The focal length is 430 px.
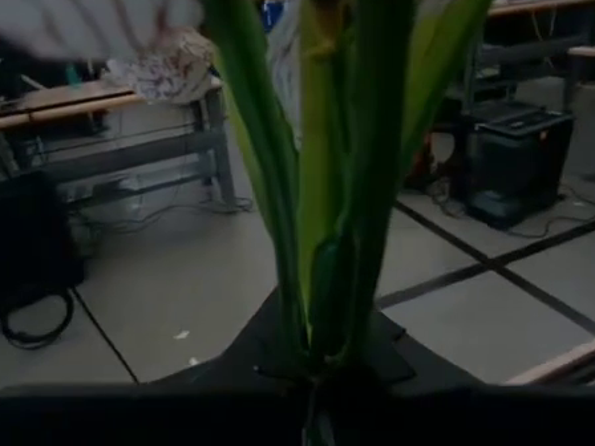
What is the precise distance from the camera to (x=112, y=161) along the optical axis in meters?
2.60

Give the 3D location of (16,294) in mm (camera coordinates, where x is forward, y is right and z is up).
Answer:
(2209, -1502, -380)

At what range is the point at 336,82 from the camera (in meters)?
0.07

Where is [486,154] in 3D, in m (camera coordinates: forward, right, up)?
(2.407, 1.037, 0.376)

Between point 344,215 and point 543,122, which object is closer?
point 344,215

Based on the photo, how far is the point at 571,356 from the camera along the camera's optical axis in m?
0.51

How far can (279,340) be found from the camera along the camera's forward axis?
0.233ft

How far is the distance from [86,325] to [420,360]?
7.559 feet

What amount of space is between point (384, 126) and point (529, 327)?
2008 millimetres

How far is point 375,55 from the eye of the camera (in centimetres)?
6.0

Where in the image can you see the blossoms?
(89,15)

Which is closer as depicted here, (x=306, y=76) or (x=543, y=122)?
(x=306, y=76)

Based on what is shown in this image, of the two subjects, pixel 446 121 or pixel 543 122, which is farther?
pixel 446 121

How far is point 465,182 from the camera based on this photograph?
263.6cm

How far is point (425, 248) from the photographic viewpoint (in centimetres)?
234.9

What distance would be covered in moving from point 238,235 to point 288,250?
2649mm

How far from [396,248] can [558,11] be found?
9.307 ft

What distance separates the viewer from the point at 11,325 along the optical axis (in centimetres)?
210.0
